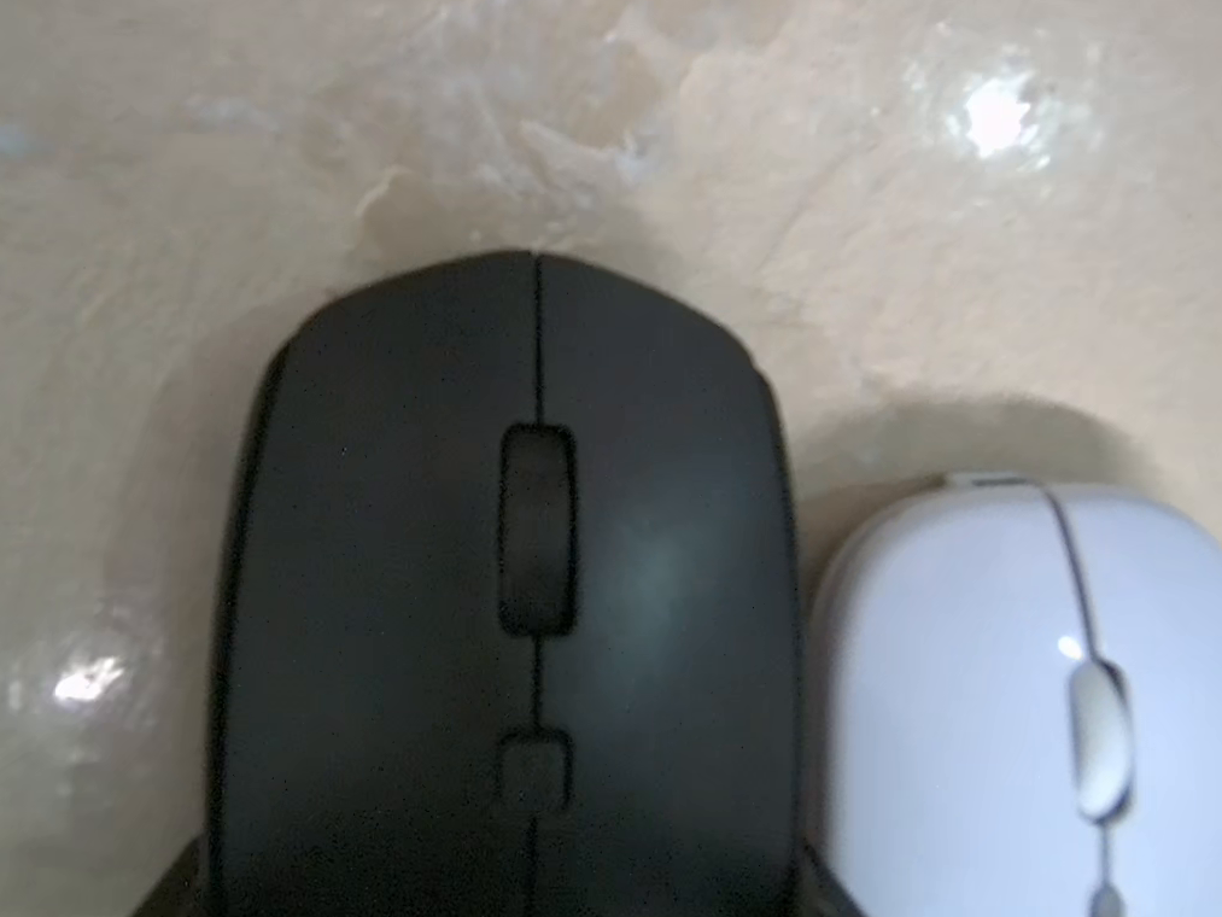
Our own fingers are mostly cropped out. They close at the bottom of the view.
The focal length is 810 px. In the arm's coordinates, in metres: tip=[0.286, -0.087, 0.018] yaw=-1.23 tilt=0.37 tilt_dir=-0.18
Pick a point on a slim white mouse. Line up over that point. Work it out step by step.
Slim white mouse: pixel (1040, 677)
Going straight down, the gripper lands at: (496, 848)
Error right in the picture ≈ 0.054 m
Error up in the picture ≈ 0.026 m
Picture right, in the arm's axes = (cos(yaw), sin(yaw)) = (cos(-1.23), sin(-1.23)) = (0.334, -0.942)
Picture up, in the arm's axes = (-sin(yaw), cos(yaw)) = (0.942, 0.334)
Move = error right * picture right + error up * picture up = 0.054 * (0.334, -0.942) + 0.026 * (0.942, 0.334) = (0.043, -0.042) m
New position = tip + move = (0.286, -0.087) + (0.043, -0.042) = (0.329, -0.129) m
Length of the move = sqrt(0.043^2 + (-0.042)^2) = 0.060 m
Lined up before the move (within 0.02 m)? 0.060 >= 0.02, so no
